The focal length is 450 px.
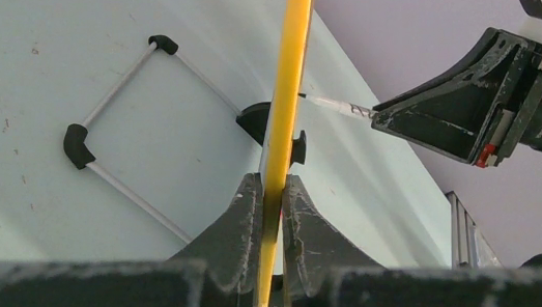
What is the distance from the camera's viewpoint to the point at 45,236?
0.21 metres

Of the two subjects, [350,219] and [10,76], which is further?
[350,219]

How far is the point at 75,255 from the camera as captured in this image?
0.727 feet

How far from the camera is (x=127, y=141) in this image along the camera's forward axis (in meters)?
0.28

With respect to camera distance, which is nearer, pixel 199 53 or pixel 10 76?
pixel 10 76

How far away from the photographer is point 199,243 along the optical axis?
0.295 ft

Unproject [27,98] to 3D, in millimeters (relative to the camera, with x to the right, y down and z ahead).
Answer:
(-131, -30, 241)

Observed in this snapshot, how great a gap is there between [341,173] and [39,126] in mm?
340

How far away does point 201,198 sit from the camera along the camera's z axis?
1.021ft

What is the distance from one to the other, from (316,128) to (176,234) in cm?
28.0

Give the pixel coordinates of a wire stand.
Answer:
(78, 148)

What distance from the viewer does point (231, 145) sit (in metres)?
0.37

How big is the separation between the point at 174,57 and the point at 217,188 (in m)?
0.12

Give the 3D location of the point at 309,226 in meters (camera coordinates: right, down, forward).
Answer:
(0.008, 0.016, 0.098)

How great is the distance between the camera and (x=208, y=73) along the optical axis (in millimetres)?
396

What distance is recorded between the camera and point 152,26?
1.195ft

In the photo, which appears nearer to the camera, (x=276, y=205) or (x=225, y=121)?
(x=276, y=205)

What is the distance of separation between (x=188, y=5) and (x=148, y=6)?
0.198 feet
